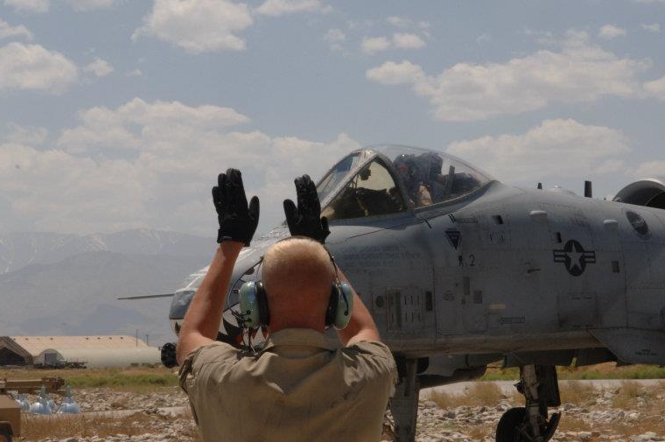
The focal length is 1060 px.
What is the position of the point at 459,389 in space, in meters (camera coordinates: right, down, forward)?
(5.61, 7.40, 46.53)

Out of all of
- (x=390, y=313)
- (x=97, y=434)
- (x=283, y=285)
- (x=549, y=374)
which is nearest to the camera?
(x=283, y=285)

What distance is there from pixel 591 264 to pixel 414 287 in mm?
2805

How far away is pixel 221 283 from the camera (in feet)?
11.9

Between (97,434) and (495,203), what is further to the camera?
(97,434)

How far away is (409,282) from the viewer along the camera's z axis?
11470mm

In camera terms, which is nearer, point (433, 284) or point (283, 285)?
point (283, 285)

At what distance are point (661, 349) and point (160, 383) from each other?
193 feet

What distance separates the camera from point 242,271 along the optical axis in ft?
34.4

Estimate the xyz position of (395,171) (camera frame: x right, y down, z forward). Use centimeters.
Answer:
(71, -55, 1193)

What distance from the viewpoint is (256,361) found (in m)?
3.38

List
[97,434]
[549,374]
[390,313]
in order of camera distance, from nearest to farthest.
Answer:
[390,313] → [549,374] → [97,434]

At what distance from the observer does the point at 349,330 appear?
3903mm

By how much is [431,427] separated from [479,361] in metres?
12.1

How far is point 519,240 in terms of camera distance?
41.2 feet

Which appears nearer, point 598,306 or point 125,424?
point 598,306

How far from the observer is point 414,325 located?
11.5 meters

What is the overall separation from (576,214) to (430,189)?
2248 millimetres

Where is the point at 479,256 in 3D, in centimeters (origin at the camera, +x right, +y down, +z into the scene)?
(170, 41, 1219)

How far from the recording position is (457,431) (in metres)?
24.8

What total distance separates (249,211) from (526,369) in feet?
39.2

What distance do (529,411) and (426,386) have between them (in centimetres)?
163

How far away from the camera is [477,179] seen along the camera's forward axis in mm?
12717
